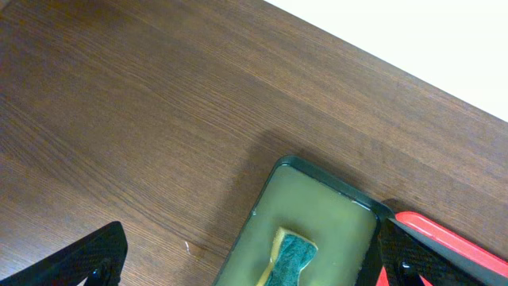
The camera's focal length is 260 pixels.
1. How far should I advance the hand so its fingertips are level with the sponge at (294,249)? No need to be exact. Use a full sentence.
Counting only the direction the gripper points, the sponge at (294,249) is ahead of the jaw tips by 7 in.
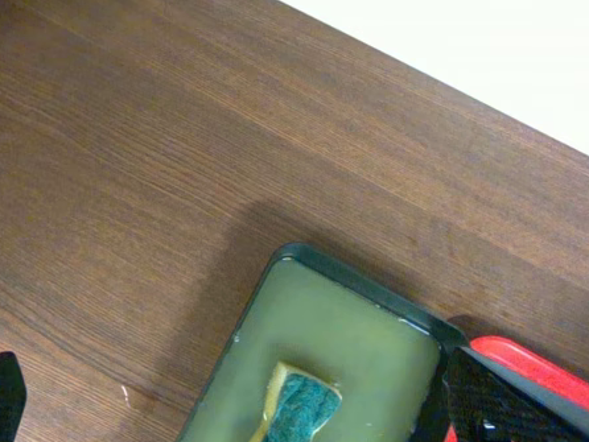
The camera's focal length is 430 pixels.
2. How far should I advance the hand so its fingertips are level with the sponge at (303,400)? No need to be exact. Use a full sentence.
Counting only the direction the gripper points, the sponge at (303,400) is ahead of the jaw tips by 7 in.
